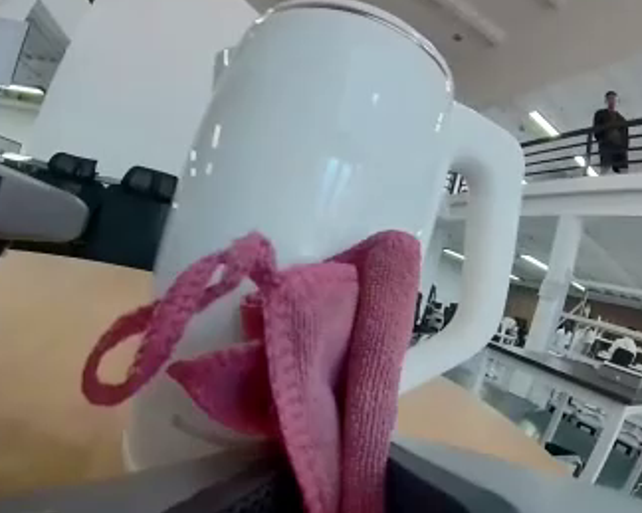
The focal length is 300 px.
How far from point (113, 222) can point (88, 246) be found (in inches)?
8.72

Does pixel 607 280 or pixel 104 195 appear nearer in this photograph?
pixel 104 195

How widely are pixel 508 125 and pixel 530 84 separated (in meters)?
1.36

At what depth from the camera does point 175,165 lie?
2.35m

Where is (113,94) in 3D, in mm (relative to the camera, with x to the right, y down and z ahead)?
(-1726, -1357, 2110)

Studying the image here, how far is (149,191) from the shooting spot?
66.39 inches

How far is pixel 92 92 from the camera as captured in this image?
6.721 ft

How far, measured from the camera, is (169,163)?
7.642ft

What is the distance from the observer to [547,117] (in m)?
4.15

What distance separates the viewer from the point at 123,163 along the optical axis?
86.39 inches

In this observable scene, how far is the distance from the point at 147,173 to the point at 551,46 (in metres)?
5.21

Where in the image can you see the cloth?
[312, 359]

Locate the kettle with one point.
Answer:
(333,139)

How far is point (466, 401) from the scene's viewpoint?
0.41 m

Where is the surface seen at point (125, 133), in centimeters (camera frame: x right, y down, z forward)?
(-159.8, -101.3, 218.1)

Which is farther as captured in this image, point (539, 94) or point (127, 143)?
point (539, 94)

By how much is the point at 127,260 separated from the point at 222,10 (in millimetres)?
2356

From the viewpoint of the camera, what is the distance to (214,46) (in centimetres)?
233.6

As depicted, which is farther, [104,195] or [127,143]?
[127,143]
